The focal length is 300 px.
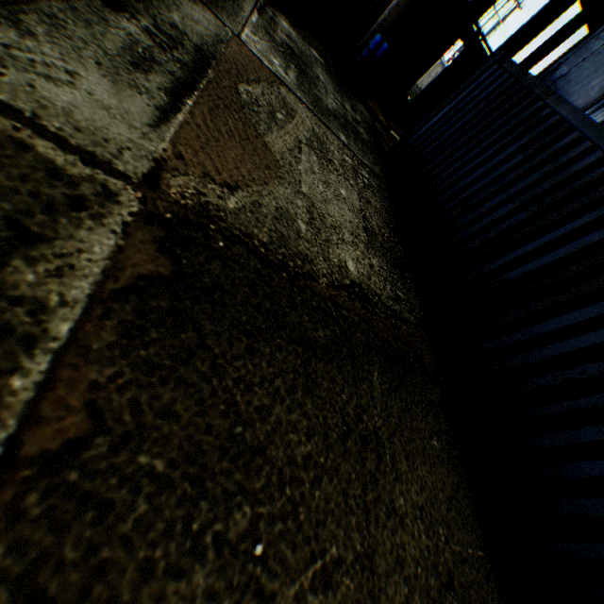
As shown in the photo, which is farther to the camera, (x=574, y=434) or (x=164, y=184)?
(x=574, y=434)

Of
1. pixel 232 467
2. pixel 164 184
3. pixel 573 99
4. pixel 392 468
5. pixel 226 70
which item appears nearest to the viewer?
pixel 232 467

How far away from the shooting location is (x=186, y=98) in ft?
10.4

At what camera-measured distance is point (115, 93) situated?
2.50m

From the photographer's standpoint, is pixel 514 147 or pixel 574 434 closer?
pixel 574 434

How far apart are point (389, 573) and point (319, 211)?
367cm

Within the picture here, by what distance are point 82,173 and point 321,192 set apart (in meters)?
3.02

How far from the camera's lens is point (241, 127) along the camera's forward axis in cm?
365

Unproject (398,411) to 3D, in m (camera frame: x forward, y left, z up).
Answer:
(3.13, -1.00, -1.14)

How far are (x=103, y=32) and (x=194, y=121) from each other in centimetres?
100

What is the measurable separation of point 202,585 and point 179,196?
248 centimetres

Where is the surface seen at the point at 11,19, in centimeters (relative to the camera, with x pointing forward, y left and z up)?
(215, 207, 202)

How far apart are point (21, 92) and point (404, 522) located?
13.6 ft

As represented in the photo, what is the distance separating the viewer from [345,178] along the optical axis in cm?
530

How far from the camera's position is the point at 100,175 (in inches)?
81.0

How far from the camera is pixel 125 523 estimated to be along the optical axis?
1.34 m

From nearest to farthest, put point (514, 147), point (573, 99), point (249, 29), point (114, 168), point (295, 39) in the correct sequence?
point (114, 168) → point (514, 147) → point (249, 29) → point (295, 39) → point (573, 99)

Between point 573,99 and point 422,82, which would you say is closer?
point 573,99

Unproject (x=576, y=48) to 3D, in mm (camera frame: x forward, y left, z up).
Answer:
(18750, -17021, 15732)

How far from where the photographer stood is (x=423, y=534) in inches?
101

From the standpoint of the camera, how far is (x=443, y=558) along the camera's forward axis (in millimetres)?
2582

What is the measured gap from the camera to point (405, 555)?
232 cm

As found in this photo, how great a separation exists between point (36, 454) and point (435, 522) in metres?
3.06
